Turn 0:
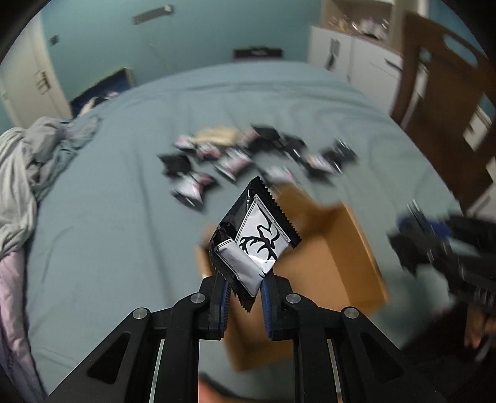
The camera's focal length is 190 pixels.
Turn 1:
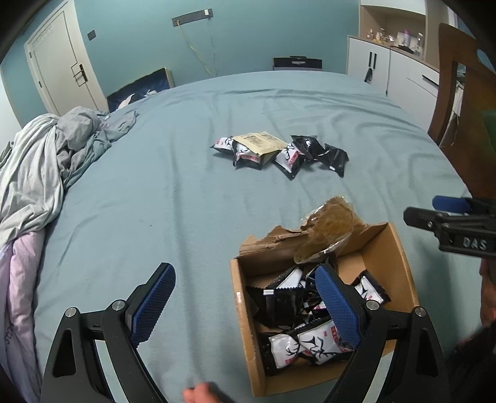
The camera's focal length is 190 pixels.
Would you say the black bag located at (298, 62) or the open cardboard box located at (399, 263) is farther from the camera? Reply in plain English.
the black bag

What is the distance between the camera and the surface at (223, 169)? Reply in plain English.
The camera is 34.1 cm from the surface at (223, 169).

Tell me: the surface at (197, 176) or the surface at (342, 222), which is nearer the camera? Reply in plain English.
The surface at (342, 222).

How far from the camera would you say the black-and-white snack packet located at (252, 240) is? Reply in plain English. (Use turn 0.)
I'd estimate 9.3 cm.

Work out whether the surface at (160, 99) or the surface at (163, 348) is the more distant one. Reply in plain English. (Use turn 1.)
The surface at (160, 99).

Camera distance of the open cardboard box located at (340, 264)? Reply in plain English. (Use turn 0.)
That's 22.9 cm.

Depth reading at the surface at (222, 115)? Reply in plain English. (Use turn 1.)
Estimated at 46.8 cm.

